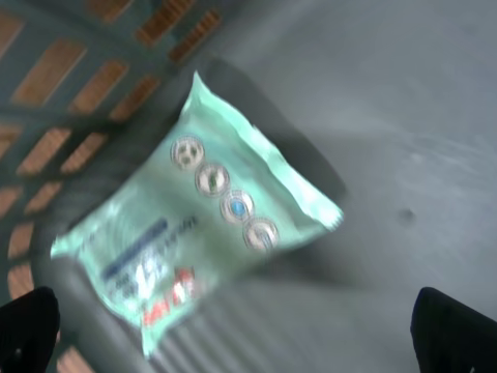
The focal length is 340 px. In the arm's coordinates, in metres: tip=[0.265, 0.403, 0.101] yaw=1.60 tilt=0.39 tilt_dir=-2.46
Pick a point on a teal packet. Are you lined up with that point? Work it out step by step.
Teal packet: at (214, 206)
Spot straight below the gripper: (256, 248)
Offset right in the image ≈ -0.018 m
Offset up in the image ≈ 0.018 m
Image right, in the arm's axes = (cos(yaw), sin(yaw)) = (cos(1.60), sin(1.60)) = (-0.029, 1.000)
Image up, in the arm's axes = (-sin(yaw), cos(yaw)) = (-1.000, -0.029)
Move = offset right × image right + offset up × image up = -0.018 × (-0.029, 1.000) + 0.018 × (-1.000, -0.029) = (-0.017, -0.019) m
New position = tip + move = (0.265, 0.403) + (-0.017, -0.019) = (0.248, 0.384) m
Length of the move = √((-0.017)² + (-0.019)²) = 0.025 m
Lined up (within 0.02 m)? 0.025 ≥ 0.02, so no
